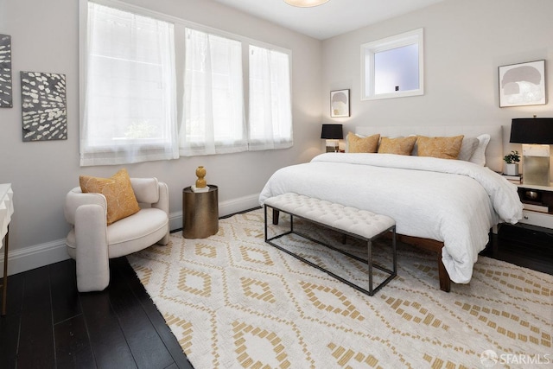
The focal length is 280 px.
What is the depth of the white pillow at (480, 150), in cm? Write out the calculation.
Edge pixels: (486, 133), (477, 164)
Real size ≈ 36.8 cm
Size in the image = √((486 − 477)² + (164 − 133)²) = 32 px
Depth = focal length × real size / size in the image = 280 × 36.8 / 32 = 322.0 cm
